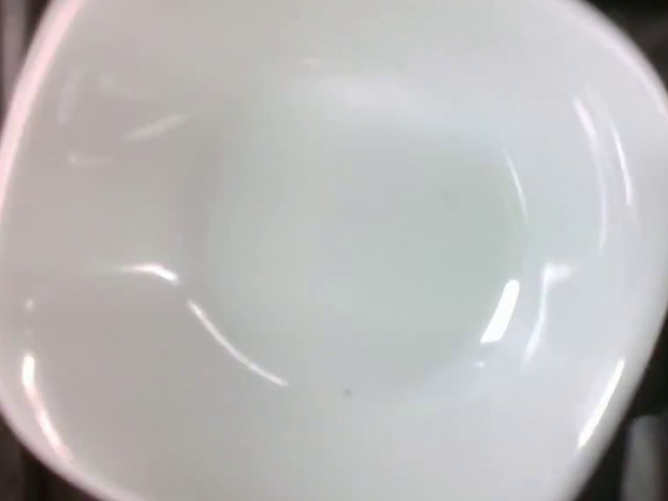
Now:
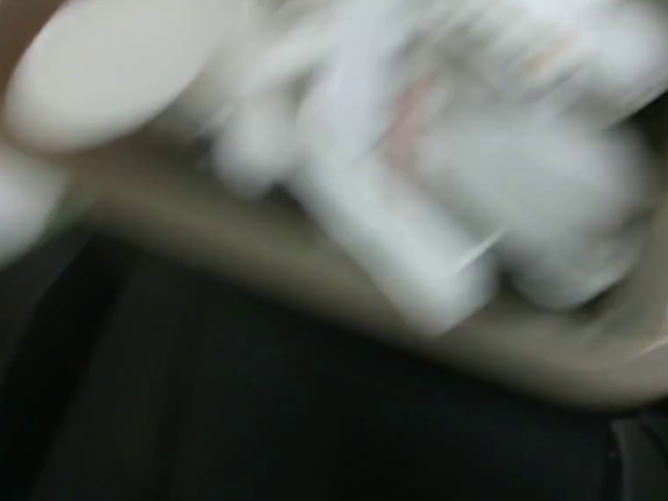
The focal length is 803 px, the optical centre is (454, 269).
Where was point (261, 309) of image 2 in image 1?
out of view
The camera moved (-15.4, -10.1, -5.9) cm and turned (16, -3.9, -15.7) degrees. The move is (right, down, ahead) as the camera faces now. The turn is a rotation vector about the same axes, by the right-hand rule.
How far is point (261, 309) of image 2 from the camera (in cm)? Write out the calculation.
Match in image 1: out of view, so can't triangulate
Depth ~ 28.6 cm
